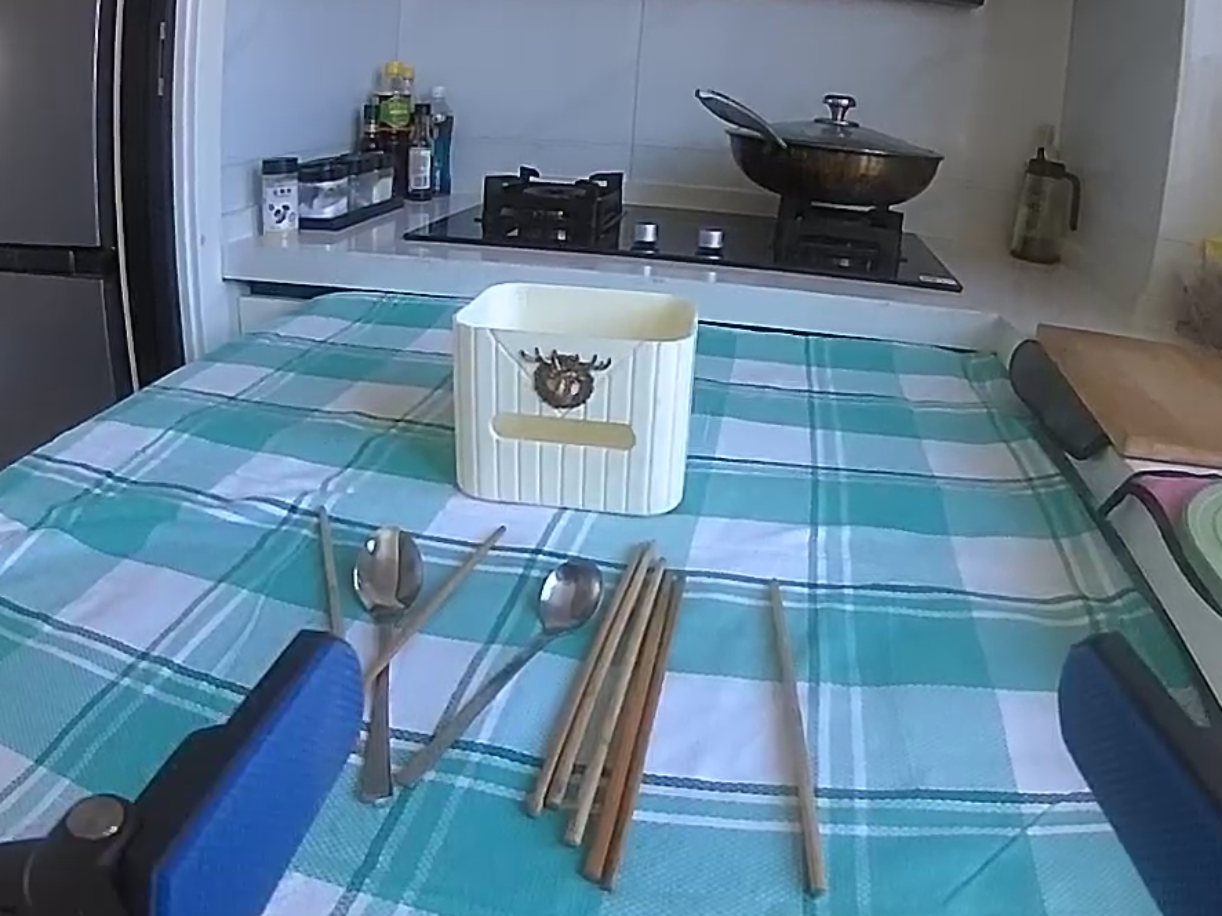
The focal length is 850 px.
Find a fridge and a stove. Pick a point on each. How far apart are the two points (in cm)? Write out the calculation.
Fridge: at (4, 167), depth ≈ 96.2 cm
Stove: at (533, 211), depth ≈ 121.9 cm
Gap across the image ≈ 85.4 cm
Depth gap = 121.9 - 96.2 = 25.7 cm
Straight-line distance = sqrt(gap across the image^2 + depth gap^2) = sqrt(85.4^2 + 25.7^2) = 89.2 cm
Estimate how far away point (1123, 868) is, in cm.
29.0
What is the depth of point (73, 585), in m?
0.401
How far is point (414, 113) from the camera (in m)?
1.395
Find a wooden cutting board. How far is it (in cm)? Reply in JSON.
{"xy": [1170, 404], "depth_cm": 63.1}
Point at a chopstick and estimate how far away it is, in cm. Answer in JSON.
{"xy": [778, 622], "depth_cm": 46.3}
